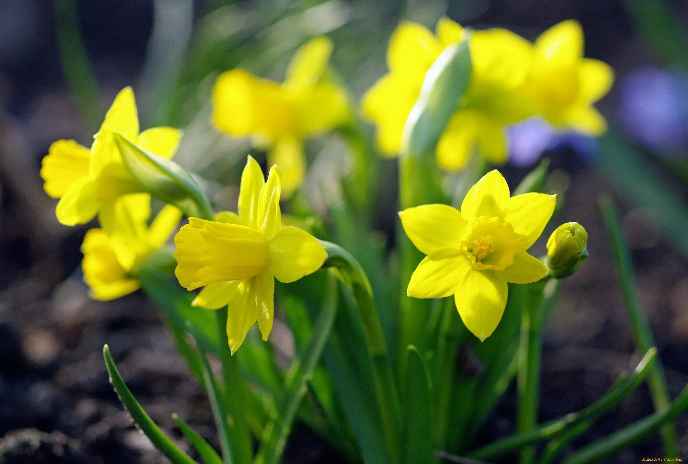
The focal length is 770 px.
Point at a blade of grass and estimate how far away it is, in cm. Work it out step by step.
Location: (638, 315)
Endpoints: (605, 196), (675, 456)
Size in the image = √((675 - 605)² + (456 - 196)²) = 269 px
Physical size ≈ 9.0 cm
Distance = focal length × physical size / size in the image = 770 × 9.0 / 269 = 25.8 cm
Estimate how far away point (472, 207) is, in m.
0.20
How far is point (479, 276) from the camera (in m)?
0.20
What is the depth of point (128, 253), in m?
0.23
